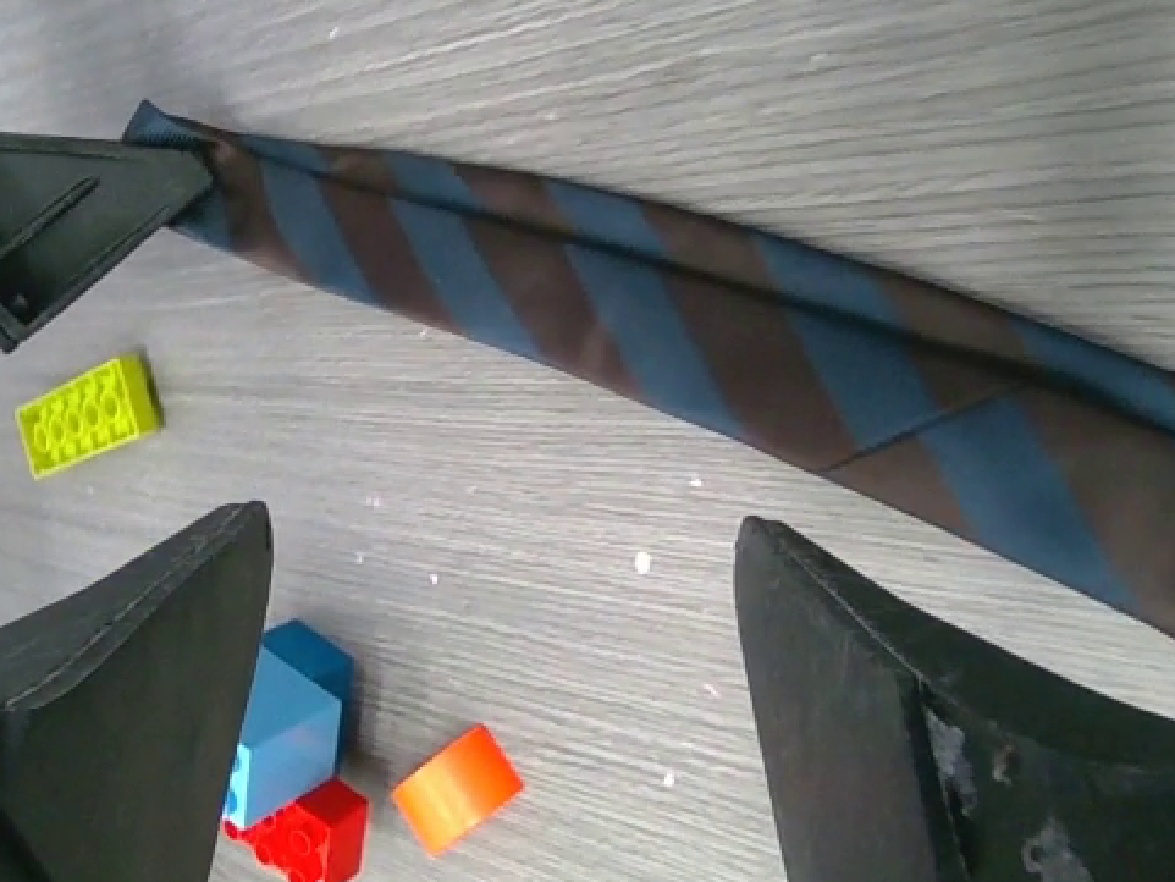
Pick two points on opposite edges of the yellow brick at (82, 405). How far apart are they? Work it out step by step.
Real size ≈ 3.3 cm
Edges: (71, 379), (101, 451)
Size in pixels = √((101 - 71)² + (451 - 379)²) = 78 px
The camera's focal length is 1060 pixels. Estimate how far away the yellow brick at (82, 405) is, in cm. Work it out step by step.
Depth = focal length · real size / size in pixels = 1060 · 3.3 / 78 = 44.8 cm
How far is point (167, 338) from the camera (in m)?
0.410
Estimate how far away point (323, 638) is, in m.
0.380
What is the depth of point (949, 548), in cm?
23.1
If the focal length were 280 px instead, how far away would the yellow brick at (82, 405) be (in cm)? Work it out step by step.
Depth = focal length · real size / size in pixels = 280 · 3.3 / 78 = 11.8 cm
